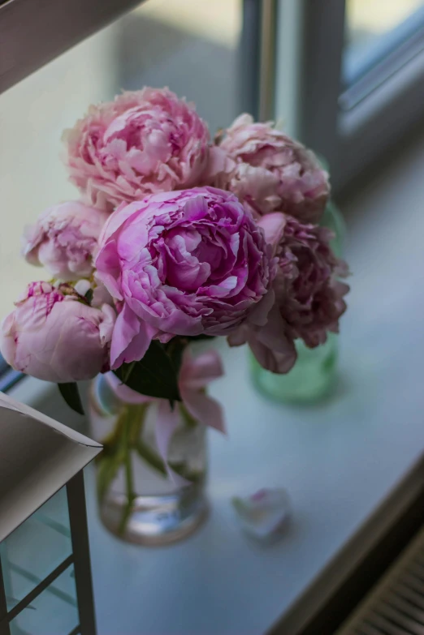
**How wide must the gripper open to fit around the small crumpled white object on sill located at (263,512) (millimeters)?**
roughly 40 millimeters

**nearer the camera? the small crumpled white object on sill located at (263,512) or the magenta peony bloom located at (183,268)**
the magenta peony bloom

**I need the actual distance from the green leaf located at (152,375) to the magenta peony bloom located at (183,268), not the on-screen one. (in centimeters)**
11.5 centimeters or so.

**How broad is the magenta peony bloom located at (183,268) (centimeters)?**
Looks like 9.4 centimeters.

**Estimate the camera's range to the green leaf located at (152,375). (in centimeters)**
Approximately 84.0 centimeters.

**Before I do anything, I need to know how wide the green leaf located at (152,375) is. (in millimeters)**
The green leaf located at (152,375): about 33 millimeters.

